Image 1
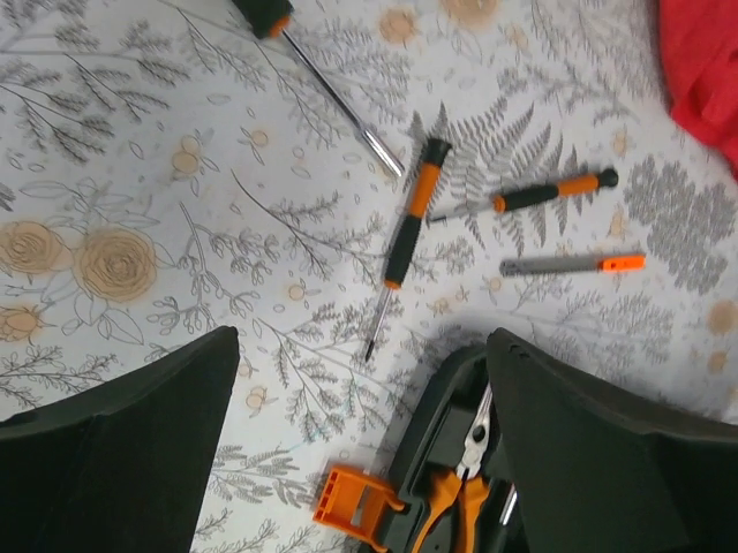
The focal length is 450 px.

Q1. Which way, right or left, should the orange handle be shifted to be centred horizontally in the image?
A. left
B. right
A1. A.

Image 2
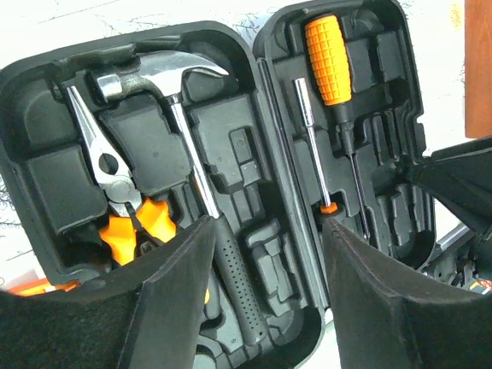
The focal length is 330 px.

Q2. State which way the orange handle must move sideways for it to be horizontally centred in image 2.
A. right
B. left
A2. B.

